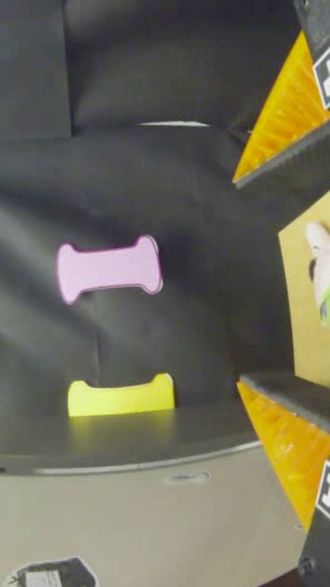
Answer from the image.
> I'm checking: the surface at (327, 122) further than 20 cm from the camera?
No
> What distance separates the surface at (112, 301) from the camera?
92.7 cm
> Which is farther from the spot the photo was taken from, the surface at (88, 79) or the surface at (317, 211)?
The surface at (88, 79)
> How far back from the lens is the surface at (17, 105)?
80.9 cm
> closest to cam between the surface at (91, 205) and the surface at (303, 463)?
The surface at (303, 463)
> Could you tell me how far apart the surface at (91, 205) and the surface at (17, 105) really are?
38.2 cm
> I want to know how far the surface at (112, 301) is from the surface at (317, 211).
61.6 cm
